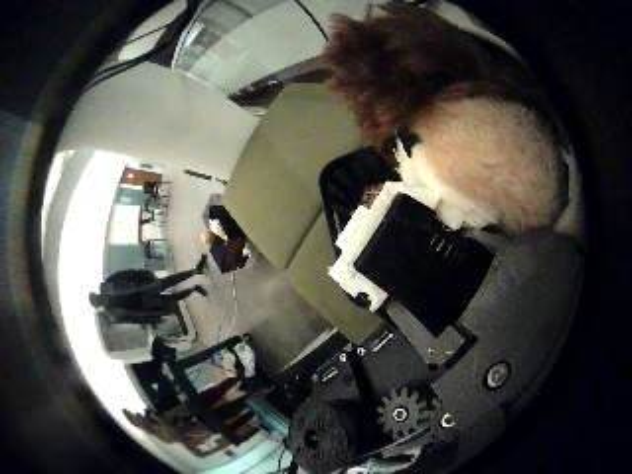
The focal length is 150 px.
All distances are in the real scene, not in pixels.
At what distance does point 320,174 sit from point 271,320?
1.339 metres

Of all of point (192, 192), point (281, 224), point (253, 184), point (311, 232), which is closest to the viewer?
point (311, 232)

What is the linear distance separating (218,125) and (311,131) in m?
0.666

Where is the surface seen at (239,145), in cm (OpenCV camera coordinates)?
(-51.0, -61.6, 87.0)

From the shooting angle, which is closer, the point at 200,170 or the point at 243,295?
the point at 200,170

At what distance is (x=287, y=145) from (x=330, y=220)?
440mm

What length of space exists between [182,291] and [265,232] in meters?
2.177

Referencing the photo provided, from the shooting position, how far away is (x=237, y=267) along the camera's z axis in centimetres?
111.1

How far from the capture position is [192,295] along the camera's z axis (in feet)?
6.996

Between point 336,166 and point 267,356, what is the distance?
1760mm

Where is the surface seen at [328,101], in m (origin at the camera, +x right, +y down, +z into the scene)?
(0.063, -0.530, 0.467)

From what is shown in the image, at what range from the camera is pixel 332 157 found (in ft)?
1.481

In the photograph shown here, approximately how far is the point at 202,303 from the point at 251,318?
132.7 centimetres

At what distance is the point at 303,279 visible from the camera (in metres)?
0.495

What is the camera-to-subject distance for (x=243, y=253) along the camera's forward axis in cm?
110.3

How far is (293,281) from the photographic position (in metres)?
0.517

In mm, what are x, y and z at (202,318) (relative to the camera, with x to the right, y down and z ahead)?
(-1911, 1480, 1936)

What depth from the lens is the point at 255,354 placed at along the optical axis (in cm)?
128.4

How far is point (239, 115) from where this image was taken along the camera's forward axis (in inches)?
29.04

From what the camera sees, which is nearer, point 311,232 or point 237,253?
point 311,232

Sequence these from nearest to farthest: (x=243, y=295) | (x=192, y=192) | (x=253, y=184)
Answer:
(x=253, y=184)
(x=243, y=295)
(x=192, y=192)

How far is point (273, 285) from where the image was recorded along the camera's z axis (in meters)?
1.194

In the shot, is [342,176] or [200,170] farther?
[200,170]
